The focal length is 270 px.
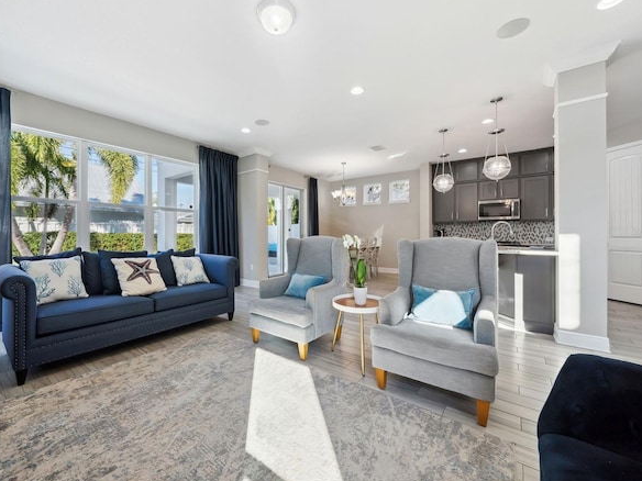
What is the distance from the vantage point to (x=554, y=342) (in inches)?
108

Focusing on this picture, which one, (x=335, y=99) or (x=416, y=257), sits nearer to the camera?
(x=416, y=257)

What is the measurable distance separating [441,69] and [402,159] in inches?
135

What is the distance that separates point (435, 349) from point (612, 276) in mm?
4852

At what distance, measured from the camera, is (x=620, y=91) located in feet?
10.3

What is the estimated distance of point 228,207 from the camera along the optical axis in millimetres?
5412

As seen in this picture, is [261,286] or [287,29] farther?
[261,286]

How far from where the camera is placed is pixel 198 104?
351 centimetres

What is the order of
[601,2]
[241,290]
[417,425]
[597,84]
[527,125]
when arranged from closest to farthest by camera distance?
[417,425], [601,2], [597,84], [527,125], [241,290]

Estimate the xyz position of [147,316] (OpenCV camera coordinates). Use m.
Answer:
(-1.73, 0.76, 2.74)

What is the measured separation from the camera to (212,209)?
5138 millimetres

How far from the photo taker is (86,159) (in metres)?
3.74

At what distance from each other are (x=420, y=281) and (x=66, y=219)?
449cm

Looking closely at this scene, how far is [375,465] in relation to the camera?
1344mm

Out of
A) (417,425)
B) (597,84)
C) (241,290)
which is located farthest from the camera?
(241,290)

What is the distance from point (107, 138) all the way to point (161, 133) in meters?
0.80

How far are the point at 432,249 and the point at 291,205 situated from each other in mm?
5548

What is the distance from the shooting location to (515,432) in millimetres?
1554

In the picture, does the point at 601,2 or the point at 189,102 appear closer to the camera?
the point at 601,2

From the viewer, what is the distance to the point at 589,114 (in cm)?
252

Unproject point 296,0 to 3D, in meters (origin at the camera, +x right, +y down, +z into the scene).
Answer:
(-0.18, -1.72, 1.89)

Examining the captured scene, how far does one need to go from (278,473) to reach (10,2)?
3.54m

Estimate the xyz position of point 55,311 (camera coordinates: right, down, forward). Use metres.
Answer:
(-2.15, 0.57, 2.23)
